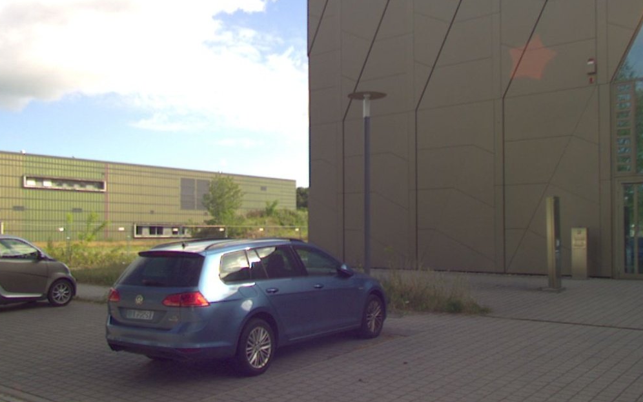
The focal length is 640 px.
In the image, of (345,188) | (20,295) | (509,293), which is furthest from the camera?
(345,188)

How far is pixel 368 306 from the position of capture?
895 cm

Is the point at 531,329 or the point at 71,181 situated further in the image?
the point at 71,181

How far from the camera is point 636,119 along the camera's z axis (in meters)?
17.0

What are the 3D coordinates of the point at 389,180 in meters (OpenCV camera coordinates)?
(2.13, -0.61, 20.96)

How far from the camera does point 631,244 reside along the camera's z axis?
16.8 meters

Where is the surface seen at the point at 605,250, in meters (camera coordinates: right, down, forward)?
(7.21, 1.24, 17.19)

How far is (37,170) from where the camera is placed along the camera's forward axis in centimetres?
7064

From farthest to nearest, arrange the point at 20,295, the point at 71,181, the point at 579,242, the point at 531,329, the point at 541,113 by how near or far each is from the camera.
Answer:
the point at 71,181 → the point at 541,113 → the point at 579,242 → the point at 20,295 → the point at 531,329

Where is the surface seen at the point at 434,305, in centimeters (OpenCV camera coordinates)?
(202, 184, 1184)

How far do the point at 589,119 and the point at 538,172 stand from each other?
1.83m

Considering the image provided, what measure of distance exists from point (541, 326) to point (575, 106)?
956cm

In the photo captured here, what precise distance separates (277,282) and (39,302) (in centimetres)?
849

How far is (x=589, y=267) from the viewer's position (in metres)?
16.8

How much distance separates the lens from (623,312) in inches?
448

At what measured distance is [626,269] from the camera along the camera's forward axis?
1695 cm

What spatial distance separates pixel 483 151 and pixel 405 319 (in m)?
9.48

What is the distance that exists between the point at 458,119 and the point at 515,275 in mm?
4773

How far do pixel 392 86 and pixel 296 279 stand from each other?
14.3 meters

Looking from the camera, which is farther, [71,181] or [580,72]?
[71,181]

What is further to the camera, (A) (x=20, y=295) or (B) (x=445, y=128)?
(B) (x=445, y=128)

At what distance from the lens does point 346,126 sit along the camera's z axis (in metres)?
22.1

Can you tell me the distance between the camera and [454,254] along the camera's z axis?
1956 centimetres
